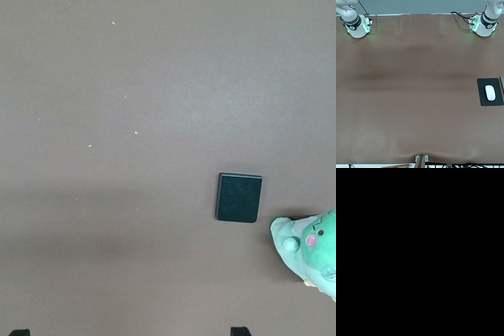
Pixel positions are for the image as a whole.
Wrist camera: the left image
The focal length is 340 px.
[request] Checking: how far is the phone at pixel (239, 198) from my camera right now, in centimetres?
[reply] 59.0cm, roughly.
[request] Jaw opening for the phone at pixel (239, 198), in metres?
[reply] About 0.077m.
